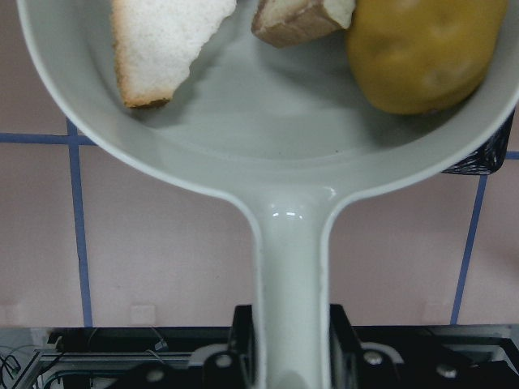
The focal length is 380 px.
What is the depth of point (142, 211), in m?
0.43
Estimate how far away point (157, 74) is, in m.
0.17
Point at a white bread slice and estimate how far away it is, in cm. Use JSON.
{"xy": [163, 45], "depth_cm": 17.5}
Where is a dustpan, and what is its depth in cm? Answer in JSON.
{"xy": [267, 161], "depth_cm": 18.4}
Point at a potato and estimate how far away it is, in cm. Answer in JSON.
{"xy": [421, 57], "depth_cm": 14.8}
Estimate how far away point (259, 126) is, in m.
0.19
